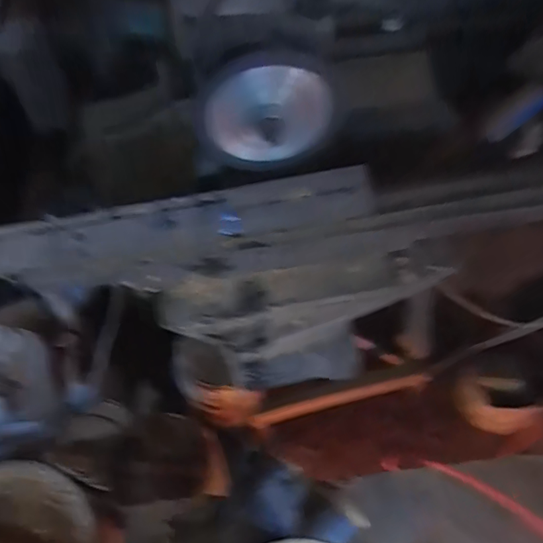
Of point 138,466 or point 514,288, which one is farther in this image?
point 514,288

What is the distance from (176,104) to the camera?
1.996ft

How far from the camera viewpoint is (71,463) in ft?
2.82

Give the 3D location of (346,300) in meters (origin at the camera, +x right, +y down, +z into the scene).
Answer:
(0.074, 0.029, 0.476)

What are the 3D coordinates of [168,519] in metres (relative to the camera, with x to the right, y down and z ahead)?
(-0.143, 0.345, 0.672)

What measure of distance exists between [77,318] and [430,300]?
84.1 centimetres

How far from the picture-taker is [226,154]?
41.8 cm

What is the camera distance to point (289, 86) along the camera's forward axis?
0.37 meters

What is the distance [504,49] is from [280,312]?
1201 millimetres

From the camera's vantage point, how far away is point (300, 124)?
1.341ft

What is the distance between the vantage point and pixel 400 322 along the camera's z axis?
3.519 feet

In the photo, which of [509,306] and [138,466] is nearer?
[138,466]

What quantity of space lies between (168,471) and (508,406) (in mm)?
648

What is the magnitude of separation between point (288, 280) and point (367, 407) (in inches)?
27.51

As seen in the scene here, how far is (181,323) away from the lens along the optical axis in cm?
48.6

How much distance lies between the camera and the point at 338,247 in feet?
1.53

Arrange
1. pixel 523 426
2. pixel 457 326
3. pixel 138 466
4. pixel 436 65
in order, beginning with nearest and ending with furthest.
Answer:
pixel 138 466
pixel 523 426
pixel 457 326
pixel 436 65

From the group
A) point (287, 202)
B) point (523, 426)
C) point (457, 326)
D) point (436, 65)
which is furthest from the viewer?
point (436, 65)

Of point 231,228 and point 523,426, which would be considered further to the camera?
point 523,426

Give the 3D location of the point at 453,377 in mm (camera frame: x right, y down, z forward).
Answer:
(385, 223, 1019)

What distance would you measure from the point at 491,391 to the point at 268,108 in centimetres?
81.5

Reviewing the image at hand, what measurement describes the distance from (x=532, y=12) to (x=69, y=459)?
146.7 centimetres

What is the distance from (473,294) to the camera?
1005mm
